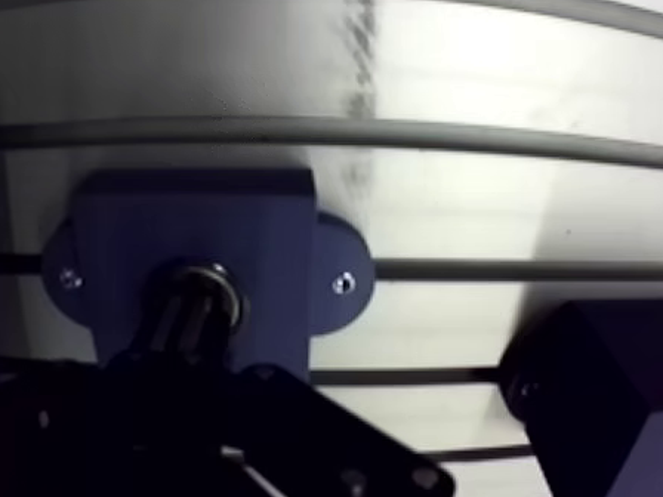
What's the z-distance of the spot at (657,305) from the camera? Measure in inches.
8.5 in

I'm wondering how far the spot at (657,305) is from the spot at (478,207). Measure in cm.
10.1 cm

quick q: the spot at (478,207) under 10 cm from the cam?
No

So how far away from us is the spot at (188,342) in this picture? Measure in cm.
14.4 cm

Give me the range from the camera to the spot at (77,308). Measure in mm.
190 mm

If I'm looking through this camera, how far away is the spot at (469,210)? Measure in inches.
7.7 in

